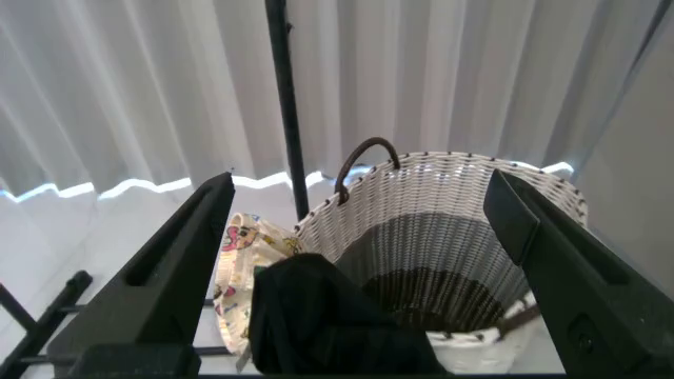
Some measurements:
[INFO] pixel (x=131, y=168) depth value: 53 inches
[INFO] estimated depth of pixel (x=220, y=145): 52 inches
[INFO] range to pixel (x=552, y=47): 42 inches
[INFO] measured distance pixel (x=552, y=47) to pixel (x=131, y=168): 62 inches
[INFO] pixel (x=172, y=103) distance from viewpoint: 47 inches
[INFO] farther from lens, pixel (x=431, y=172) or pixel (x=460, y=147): pixel (x=460, y=147)
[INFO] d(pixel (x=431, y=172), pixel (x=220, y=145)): 36 inches
